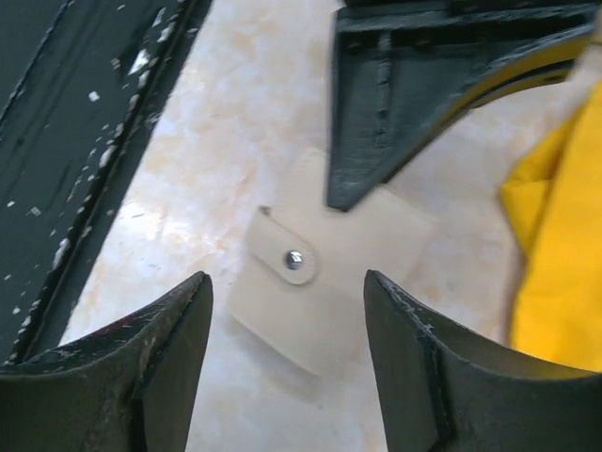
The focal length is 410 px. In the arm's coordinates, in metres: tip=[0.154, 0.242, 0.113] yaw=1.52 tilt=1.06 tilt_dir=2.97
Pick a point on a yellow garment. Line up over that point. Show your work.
Yellow garment: at (598, 193)
Where the gripper would land: (260, 289)
Gap right in the picture ≈ 0.217 m
Gap up in the picture ≈ 0.063 m
Picture right, in the arm's axes = (cos(yaw), sin(yaw)) = (cos(1.52), sin(1.52)) = (0.051, 0.999)
Picture up, in the arm's axes = (-sin(yaw), cos(yaw)) = (-0.999, 0.051)
Move = gap right × picture right + gap up × picture up = 0.217 × (0.051, 0.999) + 0.063 × (-0.999, 0.051) = (-0.052, 0.220) m
New position = tip + move = (0.154, 0.242) + (-0.052, 0.220) = (0.102, 0.462) m
Distance to move = √((-0.052)² + 0.220²) = 0.226 m
Lined up before moving (within 0.02 m)? 0.226 ≥ 0.02, so no
